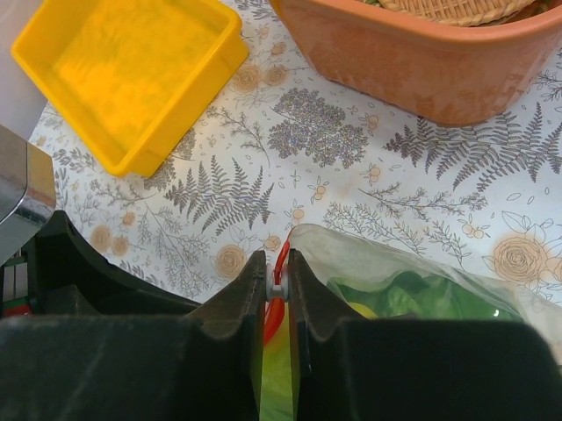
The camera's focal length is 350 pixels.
Depth of the surface at (426,287) from the viewer in centimetres? Digits only.

32.8

Is it the surface at (519,69) or the surface at (161,13) that's farther from the camera?

surface at (161,13)

So is the surface at (288,40) further from the camera than 70 cm, would you say?

No.

Range to the surface at (415,242) in centimetres? Digits only.

33.6

From the camera, how far is the surface at (89,188) in centimetres? Digits only.

51.6

Give the 3D distance separating the surface at (484,243) and the surface at (288,40). I need it in centimetres. Digits only.

33.0

What's the z-distance of the surface at (484,243) from the camera in centimetres? Digits only.

31.4

